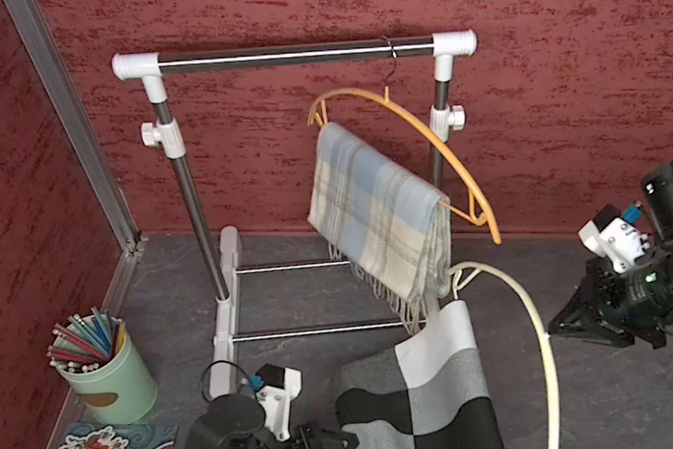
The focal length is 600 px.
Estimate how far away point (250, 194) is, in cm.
119.8
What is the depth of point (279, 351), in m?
1.060
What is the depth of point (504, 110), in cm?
104.2
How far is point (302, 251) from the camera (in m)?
1.206
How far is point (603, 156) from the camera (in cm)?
111.8
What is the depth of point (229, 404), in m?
0.578
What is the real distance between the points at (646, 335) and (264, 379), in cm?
41.2
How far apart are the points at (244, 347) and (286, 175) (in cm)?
34.3
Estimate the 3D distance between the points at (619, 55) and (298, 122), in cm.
54.6
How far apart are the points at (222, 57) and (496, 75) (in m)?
0.472
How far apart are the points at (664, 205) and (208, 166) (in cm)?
86.8
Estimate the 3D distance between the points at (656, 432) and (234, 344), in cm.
71.9
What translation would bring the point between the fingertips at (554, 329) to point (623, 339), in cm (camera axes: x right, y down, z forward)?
4.8, 0.5, -6.9
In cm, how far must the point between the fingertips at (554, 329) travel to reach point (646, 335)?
10.5
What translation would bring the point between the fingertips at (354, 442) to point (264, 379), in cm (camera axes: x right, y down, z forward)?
-10.1, -8.3, -4.3
